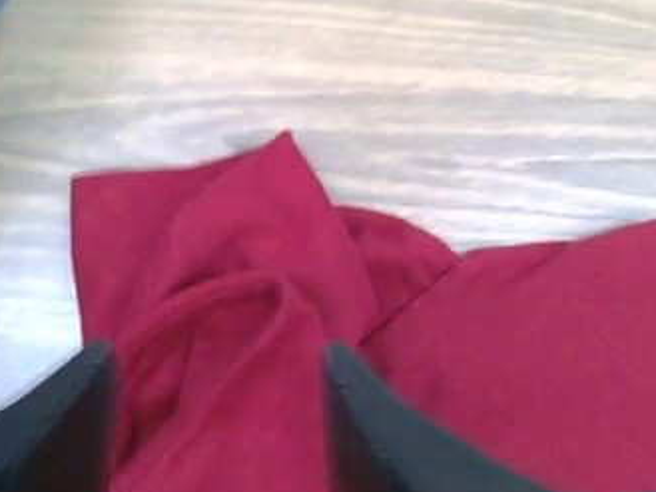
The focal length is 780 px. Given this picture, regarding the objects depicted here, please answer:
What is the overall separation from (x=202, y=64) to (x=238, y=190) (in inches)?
2.82

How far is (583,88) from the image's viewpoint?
0.310 metres

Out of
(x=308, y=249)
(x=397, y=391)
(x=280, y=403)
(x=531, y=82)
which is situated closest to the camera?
(x=280, y=403)

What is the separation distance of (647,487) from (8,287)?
0.806ft

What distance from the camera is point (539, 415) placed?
292 mm

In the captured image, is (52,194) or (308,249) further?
(52,194)

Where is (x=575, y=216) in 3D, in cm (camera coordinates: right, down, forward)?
(9.2, -1.1, 30.4)

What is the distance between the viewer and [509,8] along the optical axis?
31.2 cm

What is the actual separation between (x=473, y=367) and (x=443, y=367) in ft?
0.036

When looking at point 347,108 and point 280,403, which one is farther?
point 347,108

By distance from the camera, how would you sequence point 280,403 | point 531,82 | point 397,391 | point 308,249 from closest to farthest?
point 280,403
point 308,249
point 397,391
point 531,82

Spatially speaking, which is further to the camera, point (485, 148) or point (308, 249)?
point (485, 148)

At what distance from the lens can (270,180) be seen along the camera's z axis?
262 millimetres

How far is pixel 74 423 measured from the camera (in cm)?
11.1

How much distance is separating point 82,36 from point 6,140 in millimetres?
50

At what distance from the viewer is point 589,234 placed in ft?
0.997

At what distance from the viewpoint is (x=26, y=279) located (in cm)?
28.8

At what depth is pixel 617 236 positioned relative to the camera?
0.299m

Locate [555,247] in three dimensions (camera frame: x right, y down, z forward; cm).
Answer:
(8.4, 0.1, 30.1)

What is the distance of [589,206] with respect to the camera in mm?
305

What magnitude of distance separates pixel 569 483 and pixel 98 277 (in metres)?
0.185

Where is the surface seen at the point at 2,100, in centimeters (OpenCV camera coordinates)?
(-12.7, -5.7, 29.5)
